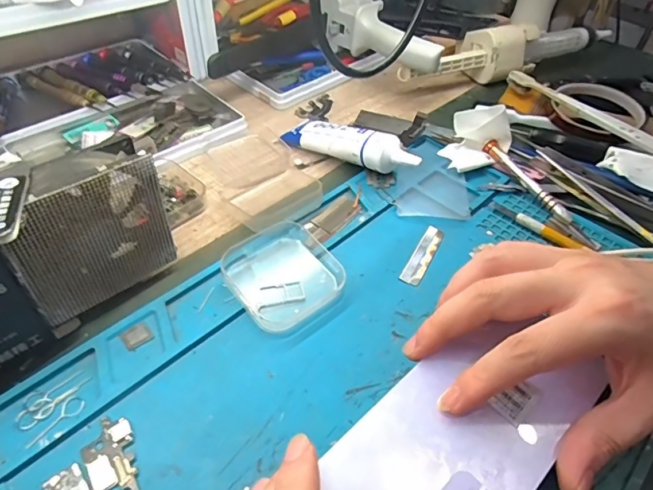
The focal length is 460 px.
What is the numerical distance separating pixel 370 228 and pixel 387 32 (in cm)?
22.2

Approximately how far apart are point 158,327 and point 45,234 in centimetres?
7.7

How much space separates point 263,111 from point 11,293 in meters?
0.282

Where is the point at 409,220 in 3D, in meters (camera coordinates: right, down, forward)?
(0.061, -0.018, 0.333)

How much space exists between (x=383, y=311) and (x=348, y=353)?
0.036 m

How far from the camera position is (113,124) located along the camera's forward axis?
0.402m

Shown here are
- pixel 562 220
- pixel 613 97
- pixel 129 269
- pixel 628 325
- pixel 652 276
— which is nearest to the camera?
pixel 628 325

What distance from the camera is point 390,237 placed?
32.2 centimetres

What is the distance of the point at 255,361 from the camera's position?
25.2 cm

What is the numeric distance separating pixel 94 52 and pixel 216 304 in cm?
34.1

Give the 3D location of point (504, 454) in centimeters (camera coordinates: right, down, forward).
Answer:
(8.2, 9.6, 21.1)

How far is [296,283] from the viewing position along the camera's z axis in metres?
0.284

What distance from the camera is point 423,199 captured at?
0.345 meters

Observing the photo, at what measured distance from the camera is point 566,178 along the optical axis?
1.178 feet

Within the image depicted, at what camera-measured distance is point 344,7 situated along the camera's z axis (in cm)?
44.7

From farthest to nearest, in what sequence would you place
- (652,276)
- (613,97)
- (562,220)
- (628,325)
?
1. (613,97)
2. (562,220)
3. (652,276)
4. (628,325)

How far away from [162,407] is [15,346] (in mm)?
81

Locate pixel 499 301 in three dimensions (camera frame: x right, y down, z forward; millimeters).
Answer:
(83, 27, 221)

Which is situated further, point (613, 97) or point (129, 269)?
point (613, 97)

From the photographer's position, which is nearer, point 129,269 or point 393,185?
point 129,269

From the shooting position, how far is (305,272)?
29.0 cm

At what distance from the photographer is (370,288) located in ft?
0.959

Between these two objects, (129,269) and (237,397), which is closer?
(237,397)
